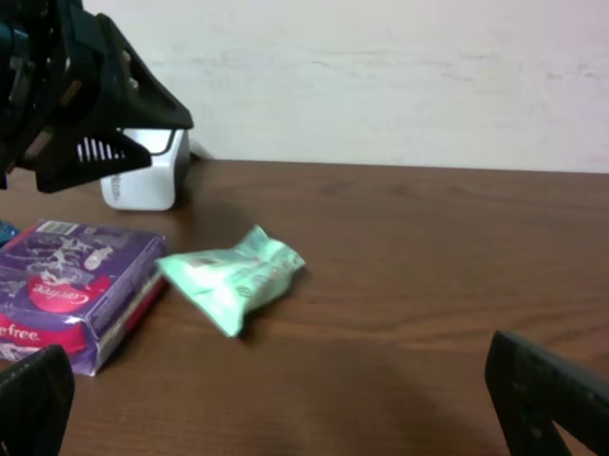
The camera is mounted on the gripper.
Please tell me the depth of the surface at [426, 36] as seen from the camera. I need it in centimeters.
52.0 centimeters
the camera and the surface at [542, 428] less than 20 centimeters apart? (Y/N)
Y
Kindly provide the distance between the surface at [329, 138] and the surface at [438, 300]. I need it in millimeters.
307 millimeters
